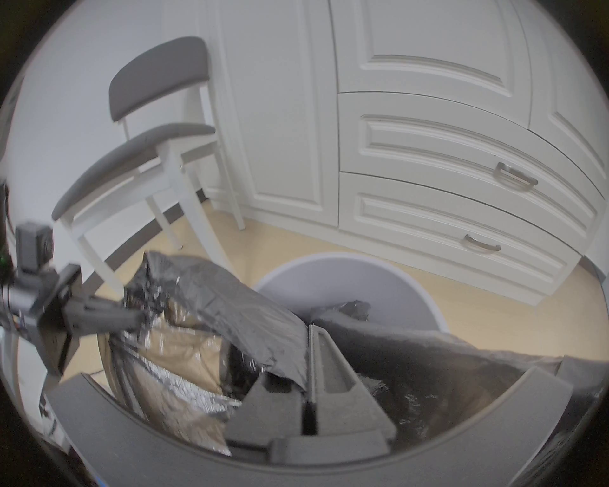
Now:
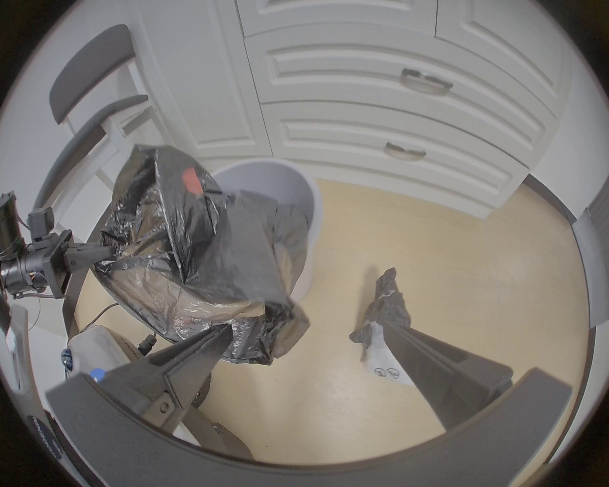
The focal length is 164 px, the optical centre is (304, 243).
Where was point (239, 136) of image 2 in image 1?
[305, 198]
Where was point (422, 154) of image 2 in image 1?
[496, 249]
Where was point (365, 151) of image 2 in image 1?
[441, 240]
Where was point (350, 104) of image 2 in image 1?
[438, 191]
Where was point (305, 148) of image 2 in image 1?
[377, 227]
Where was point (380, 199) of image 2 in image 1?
[444, 290]
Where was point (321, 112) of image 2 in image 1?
[405, 194]
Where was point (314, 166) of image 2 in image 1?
[381, 246]
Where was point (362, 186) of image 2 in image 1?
[426, 273]
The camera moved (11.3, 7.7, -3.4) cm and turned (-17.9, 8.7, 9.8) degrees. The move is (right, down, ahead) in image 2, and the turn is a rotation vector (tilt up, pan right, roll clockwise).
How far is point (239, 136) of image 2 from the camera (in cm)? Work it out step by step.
Match in image 1: (305, 198)
Lens distortion: too large to triangulate
Depth ≈ 46.8 cm
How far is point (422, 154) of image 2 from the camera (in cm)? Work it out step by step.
Match in image 1: (496, 249)
Lens distortion: too large to triangulate
Depth ≈ 33.9 cm
